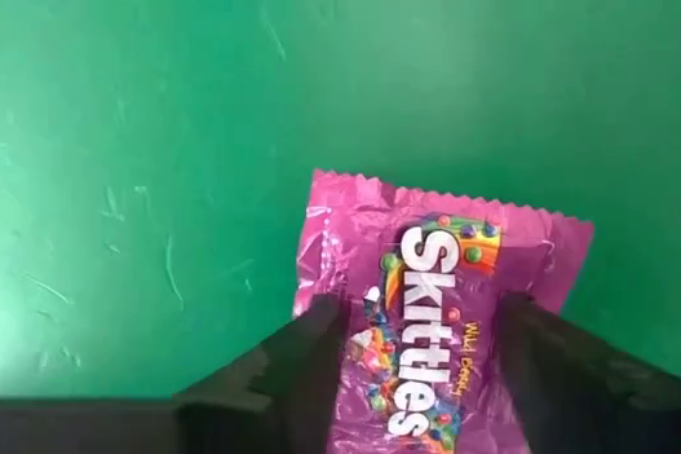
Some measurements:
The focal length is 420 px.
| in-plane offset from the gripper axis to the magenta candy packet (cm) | left by 0.2; up by 2.1 |
